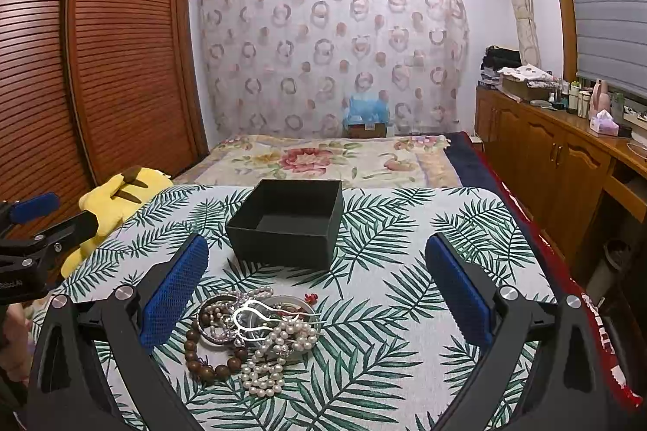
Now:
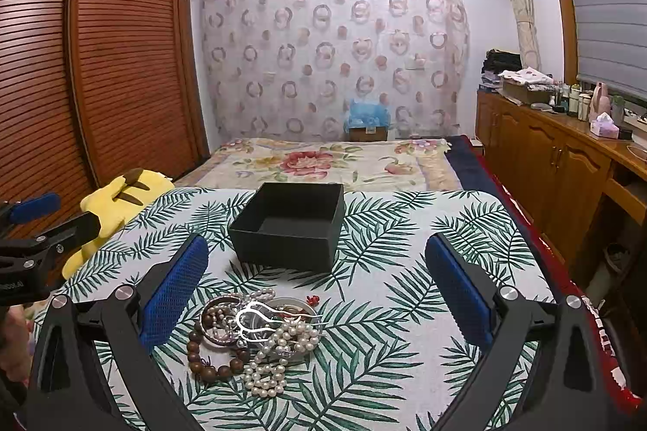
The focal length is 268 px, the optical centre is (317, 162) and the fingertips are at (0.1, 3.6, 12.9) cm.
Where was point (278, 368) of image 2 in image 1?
[276, 367]
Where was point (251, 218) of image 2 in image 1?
[249, 215]
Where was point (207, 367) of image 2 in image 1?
[204, 366]
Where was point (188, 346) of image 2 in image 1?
[186, 345]
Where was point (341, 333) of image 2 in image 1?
[340, 332]
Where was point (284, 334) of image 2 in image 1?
[282, 333]
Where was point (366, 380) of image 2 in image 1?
[365, 380]
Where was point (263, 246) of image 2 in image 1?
[261, 243]
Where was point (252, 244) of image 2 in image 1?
[250, 241]
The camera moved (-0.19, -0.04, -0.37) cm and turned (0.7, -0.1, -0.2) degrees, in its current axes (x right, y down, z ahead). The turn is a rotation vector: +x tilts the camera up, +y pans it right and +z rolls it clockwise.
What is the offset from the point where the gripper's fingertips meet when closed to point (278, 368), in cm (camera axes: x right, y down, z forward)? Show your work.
Match in image 1: (276, 367)
Lens distortion: too large to triangulate
Depth: about 18.2 cm
Right of the camera: about -3.4 cm
Down from the camera: about 18.2 cm
Offset = (right, down, depth) - fingertips = (-3.4, 18.2, 18.2) - (0.1, 3.6, 12.9) = (-3.5, 14.6, 5.3) cm
Between the fingers? no
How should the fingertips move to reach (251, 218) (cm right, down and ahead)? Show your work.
Match in image 1: (249, 215)
Lens distortion: small
With the camera's turn undone = (249, 215) rotated by (-0.7, 0.1, 0.2) degrees = (249, 218)
Shift in x = 249 - 251 = -2 px, too small to triangulate
Depth: about 37.3 cm
Right of the camera: about -9.5 cm
Down from the camera: about 8.2 cm
Offset = (right, down, depth) - fingertips = (-9.5, 8.2, 37.3) - (0.1, 3.6, 12.9) = (-9.6, 4.6, 24.4) cm
Between the fingers? no
